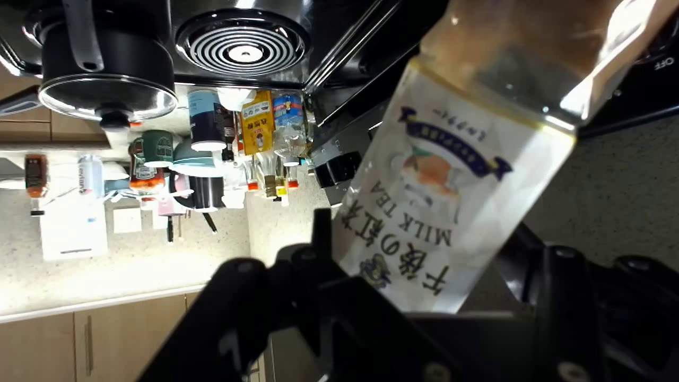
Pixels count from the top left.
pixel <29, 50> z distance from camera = 0.624 m
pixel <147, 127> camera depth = 1.205 m
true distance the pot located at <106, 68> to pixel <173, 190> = 0.919 m
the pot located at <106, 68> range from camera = 0.528 m
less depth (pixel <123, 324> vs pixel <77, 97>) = Pixel <77, 97>
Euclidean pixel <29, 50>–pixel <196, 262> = 1.417 m
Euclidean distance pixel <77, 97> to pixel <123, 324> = 1.215 m
